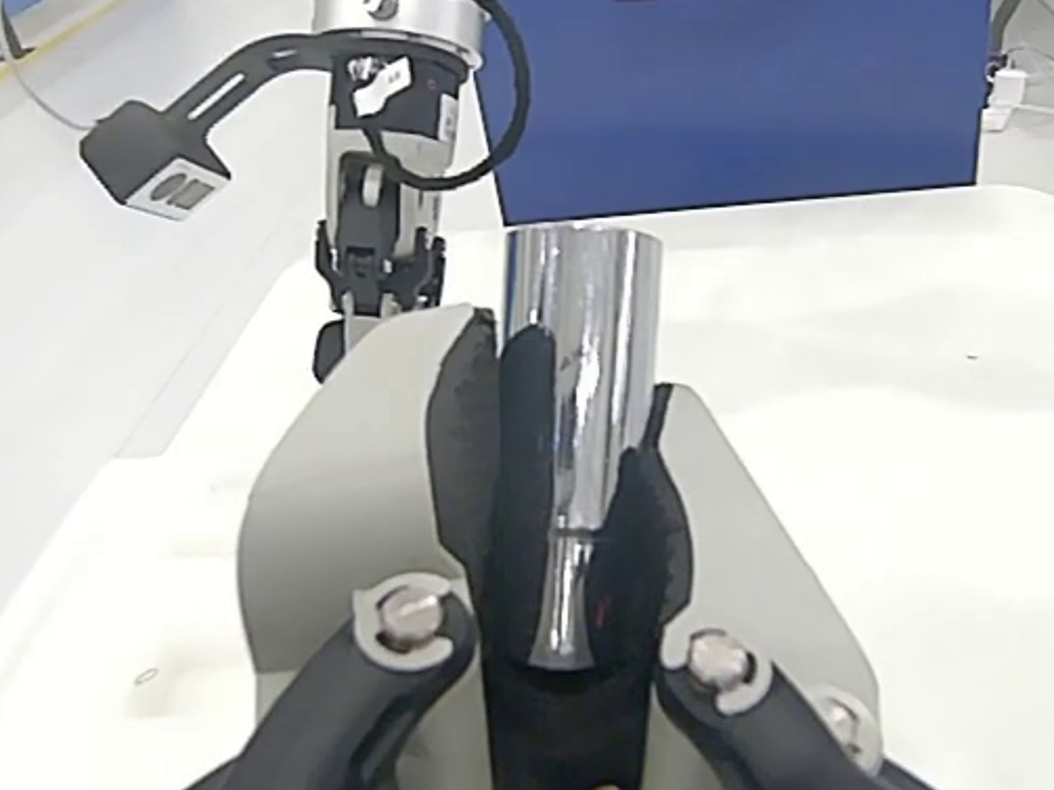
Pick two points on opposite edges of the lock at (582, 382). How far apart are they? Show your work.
Actual size ~ 5.4 cm
Edge pixels: (582, 223), (582, 665)
Size in the image = 665 - 223 = 442 px
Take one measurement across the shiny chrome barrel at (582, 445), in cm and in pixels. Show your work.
Actual size ~ 5.5 cm
Edge pixels: (582, 223), (582, 667)
Size in the image = 667 - 223 = 444 px
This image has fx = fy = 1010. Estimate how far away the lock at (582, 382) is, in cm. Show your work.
Distance = focal length * actual size / size in the image = 1010 * 5.4 / 442 = 12.3 cm
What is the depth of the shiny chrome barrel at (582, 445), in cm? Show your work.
Distance = focal length * actual size / size in the image = 1010 * 5.5 / 444 = 12.5 cm
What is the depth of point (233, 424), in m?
0.638
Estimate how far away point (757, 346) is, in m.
0.625
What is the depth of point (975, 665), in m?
0.407
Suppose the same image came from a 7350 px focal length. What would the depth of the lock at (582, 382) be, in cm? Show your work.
Distance = focal length * actual size / size in the image = 7350 * 5.4 / 442 = 89.8 cm
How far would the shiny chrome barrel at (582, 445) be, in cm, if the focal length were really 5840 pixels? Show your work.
Distance = focal length * actual size / size in the image = 5840 * 5.5 / 444 = 72.3 cm
